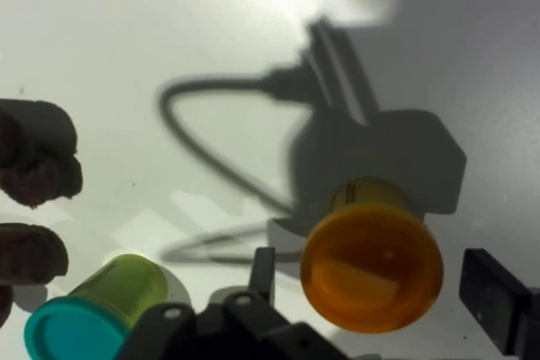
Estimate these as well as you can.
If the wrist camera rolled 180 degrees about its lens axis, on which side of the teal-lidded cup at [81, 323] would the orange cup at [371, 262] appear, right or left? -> left
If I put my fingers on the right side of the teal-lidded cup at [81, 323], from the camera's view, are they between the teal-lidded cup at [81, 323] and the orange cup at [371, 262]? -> yes
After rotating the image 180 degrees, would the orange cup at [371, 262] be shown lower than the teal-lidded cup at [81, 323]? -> yes
